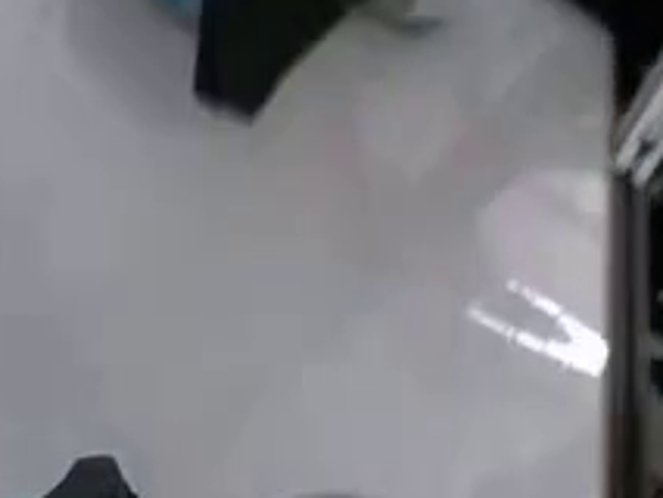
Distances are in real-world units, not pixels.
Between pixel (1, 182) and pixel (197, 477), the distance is 99 mm.
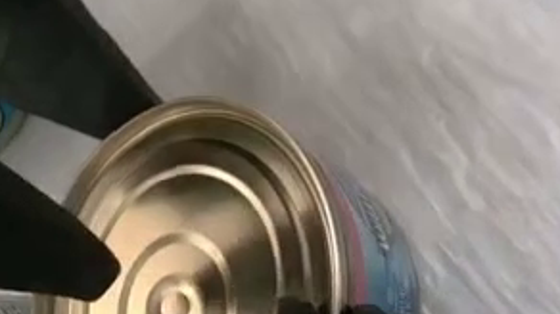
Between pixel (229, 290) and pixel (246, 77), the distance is 79 mm.
